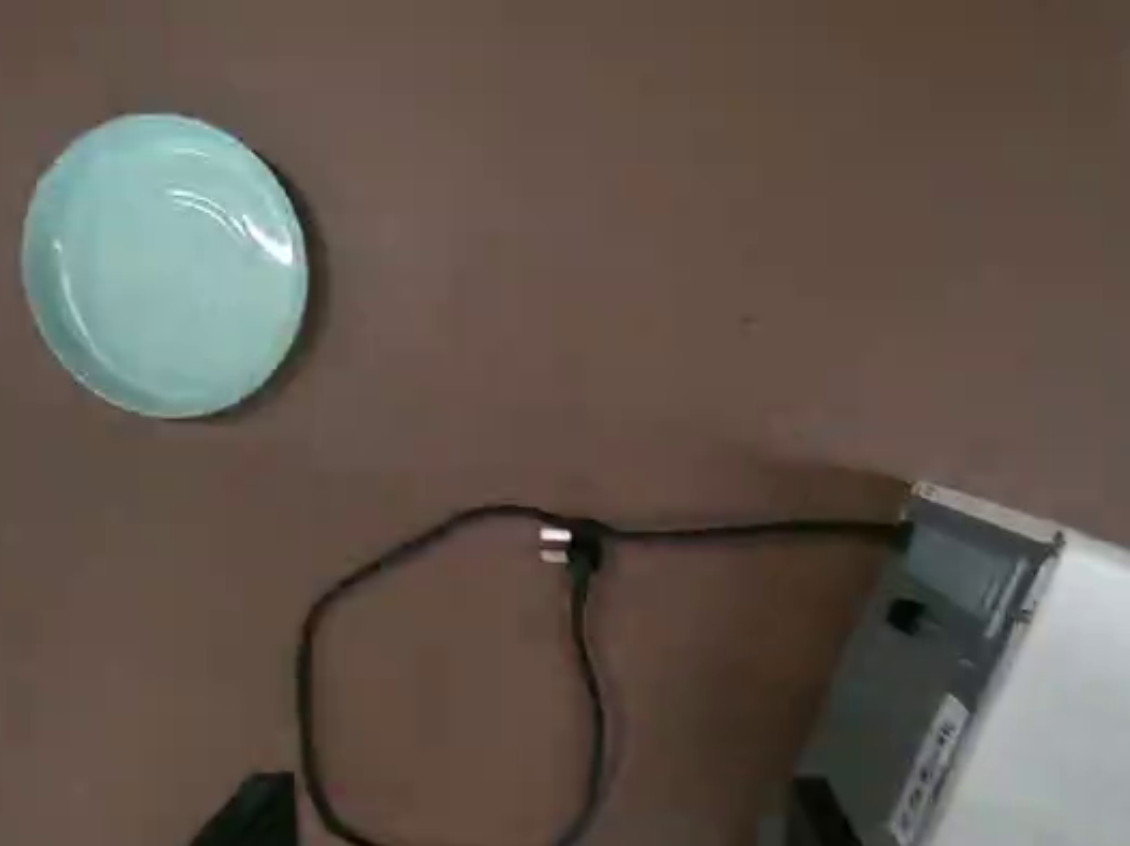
**Question:** Say the depth of the mint-green plate at pixel (x=164, y=239).
[A] 20 inches
[B] 10 inches
[C] 39 inches
**Answer:** A

**Question:** What's the actual width across the mint-green plate at pixel (x=164, y=239)?
[A] 7 inches
[B] 2 inches
[C] 4 inches
**Answer:** A

